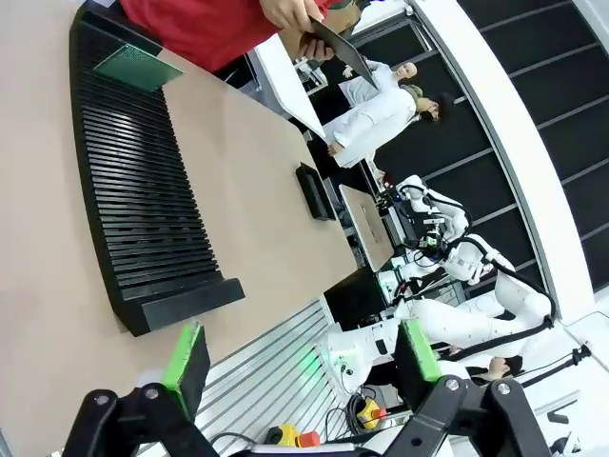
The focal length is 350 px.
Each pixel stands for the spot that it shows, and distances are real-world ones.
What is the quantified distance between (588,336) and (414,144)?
370.4 cm

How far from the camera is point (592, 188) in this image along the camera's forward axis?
148.88 inches

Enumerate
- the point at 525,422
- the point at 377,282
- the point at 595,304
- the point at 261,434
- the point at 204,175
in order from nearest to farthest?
the point at 525,422 < the point at 204,175 < the point at 261,434 < the point at 377,282 < the point at 595,304

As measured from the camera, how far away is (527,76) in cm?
397.2

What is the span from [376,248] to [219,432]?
2.024 meters

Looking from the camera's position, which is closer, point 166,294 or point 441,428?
point 441,428

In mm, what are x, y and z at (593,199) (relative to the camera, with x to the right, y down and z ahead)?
(4284, -507, 3790)

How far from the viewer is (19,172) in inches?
9.62

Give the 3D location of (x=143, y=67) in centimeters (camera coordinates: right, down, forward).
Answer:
(-22.3, -23.1, 40.4)

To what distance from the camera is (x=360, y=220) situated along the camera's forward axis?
7.416 feet

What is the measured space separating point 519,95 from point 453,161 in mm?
1449

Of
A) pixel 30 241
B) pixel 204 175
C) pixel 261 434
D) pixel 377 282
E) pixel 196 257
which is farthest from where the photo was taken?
pixel 377 282

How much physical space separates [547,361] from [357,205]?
10.994ft

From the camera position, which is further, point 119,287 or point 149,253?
point 149,253

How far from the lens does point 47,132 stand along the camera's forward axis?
0.942ft

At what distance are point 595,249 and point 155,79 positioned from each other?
18.705 feet

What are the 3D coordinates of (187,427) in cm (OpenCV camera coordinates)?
(-3.2, 5.4, 8.2)

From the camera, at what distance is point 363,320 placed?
7.050ft

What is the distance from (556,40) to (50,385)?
20.495 feet

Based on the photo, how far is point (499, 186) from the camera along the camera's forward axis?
4418 millimetres

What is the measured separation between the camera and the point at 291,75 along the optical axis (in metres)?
1.643

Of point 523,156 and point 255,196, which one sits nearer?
point 255,196

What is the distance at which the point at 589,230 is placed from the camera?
3.844 m
